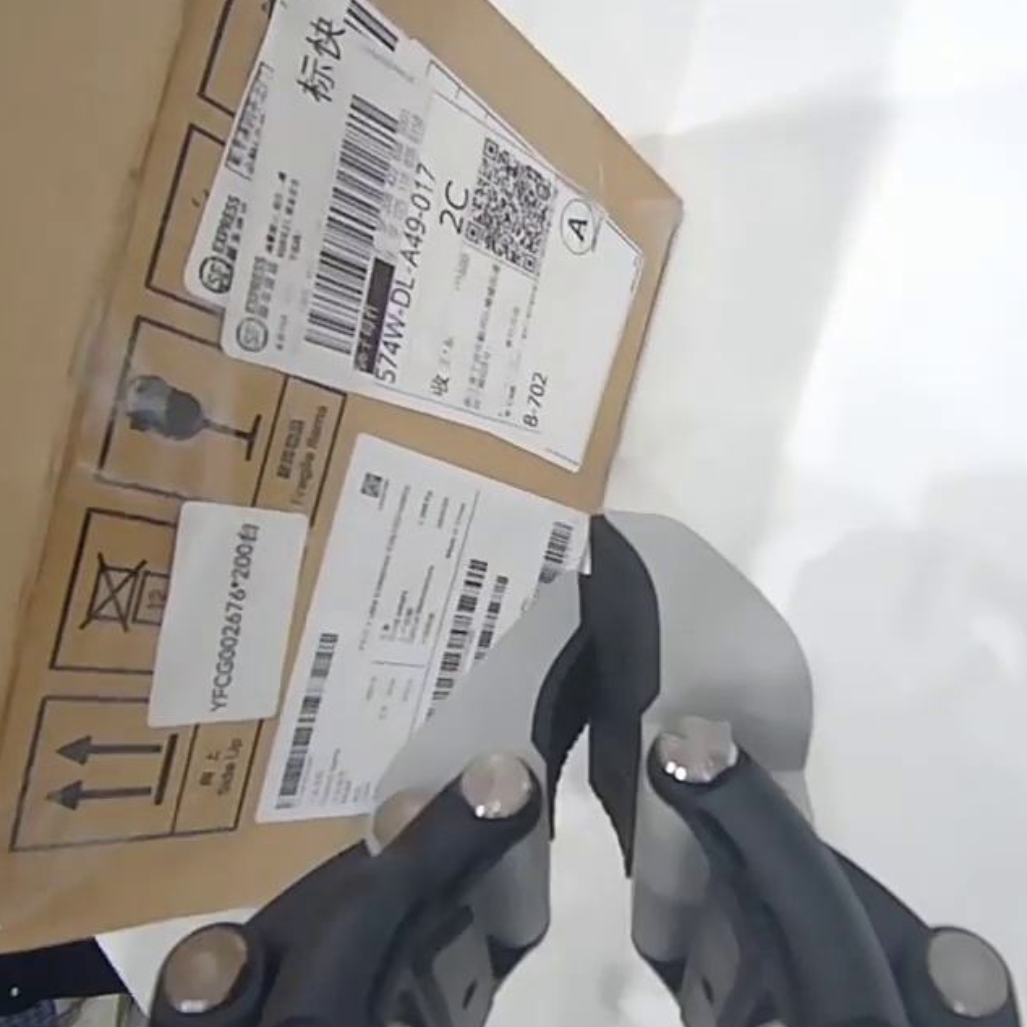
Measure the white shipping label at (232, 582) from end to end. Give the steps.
Physical size: about 5.0 cm
Opposite edges: (209, 720), (245, 506)
Size in pixels = sqrt((245 - 209)^2 + (720 - 506)^2) = 217 px
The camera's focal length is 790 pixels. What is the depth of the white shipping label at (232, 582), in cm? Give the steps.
Distance from the camera = focal length * physical size / size in pixels = 790 * 5.0 / 217 = 18.2 cm
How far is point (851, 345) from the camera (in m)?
0.219
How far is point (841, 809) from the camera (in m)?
0.203
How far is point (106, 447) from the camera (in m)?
0.148
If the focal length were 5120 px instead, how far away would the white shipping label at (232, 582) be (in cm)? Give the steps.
Distance from the camera = focal length * physical size / size in pixels = 5120 * 5.0 / 217 = 118.0 cm
